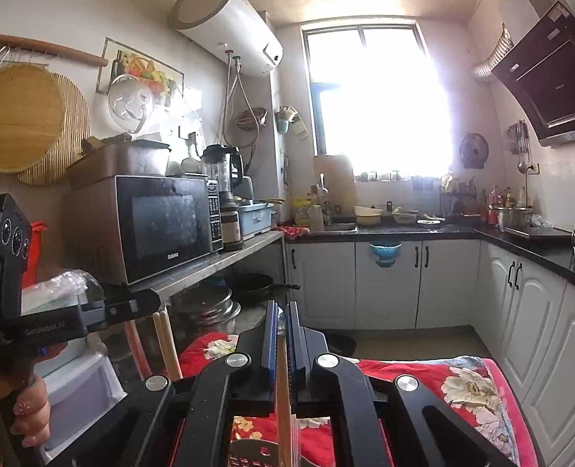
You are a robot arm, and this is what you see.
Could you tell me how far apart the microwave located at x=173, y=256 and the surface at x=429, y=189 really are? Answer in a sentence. The straight-line distance between the microwave located at x=173, y=256 and the surface at x=429, y=189 is 1.86m.
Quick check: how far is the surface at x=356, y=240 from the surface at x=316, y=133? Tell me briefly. Straight-line distance, the surface at x=356, y=240 to the surface at x=316, y=133: 1.08m.
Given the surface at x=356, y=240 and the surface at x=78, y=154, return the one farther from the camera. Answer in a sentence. Of the pair the surface at x=356, y=240 and the surface at x=78, y=154, the one farther out is the surface at x=356, y=240.
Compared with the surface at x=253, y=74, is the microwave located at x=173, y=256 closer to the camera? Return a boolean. true
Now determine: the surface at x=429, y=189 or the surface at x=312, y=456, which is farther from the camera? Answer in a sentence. Comparing the surface at x=312, y=456 and the surface at x=429, y=189, the more distant object is the surface at x=429, y=189.
